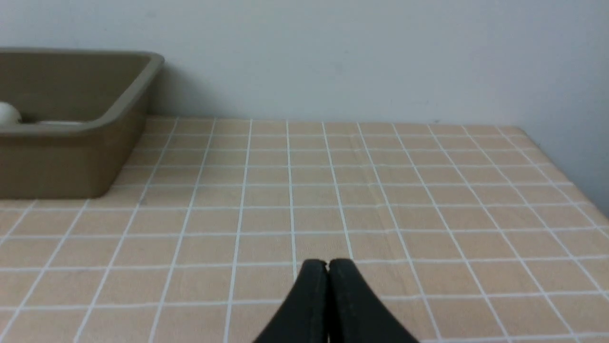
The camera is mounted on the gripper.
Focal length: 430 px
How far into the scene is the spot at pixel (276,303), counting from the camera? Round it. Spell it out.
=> thirty-one centimetres
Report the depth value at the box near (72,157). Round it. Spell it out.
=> thirty-seven centimetres
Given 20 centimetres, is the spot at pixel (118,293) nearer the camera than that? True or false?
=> false
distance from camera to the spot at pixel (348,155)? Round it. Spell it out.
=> fifty-one centimetres
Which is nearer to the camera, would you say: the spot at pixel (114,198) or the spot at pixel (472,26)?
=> the spot at pixel (114,198)
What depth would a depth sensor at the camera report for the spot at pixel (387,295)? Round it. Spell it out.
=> thirty-three centimetres
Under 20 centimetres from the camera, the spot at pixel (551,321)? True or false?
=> false
